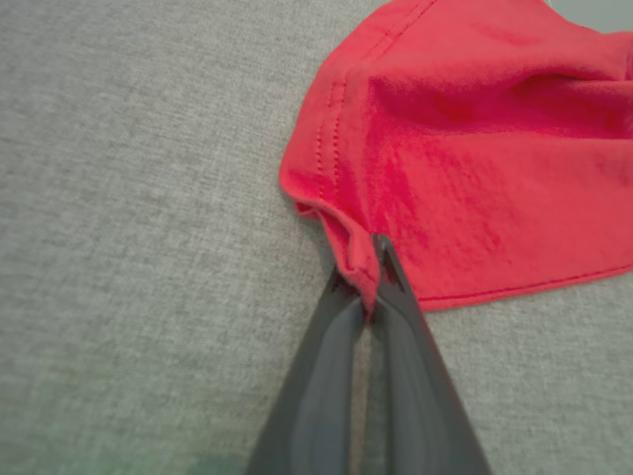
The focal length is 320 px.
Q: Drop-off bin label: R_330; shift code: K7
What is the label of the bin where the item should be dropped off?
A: The drop-off bin label is R_330.
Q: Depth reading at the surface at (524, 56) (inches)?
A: Roughly 4.1 inches
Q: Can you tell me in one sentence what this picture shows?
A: A dark two-fingered gripper is pinching the corner of a piece of bright red stitched fabric on a grey woven surface.
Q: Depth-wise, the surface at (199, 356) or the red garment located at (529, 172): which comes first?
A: The surface at (199, 356)
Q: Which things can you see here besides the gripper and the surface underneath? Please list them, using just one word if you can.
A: Fabric
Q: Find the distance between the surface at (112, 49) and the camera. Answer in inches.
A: Roughly 4.5 inches
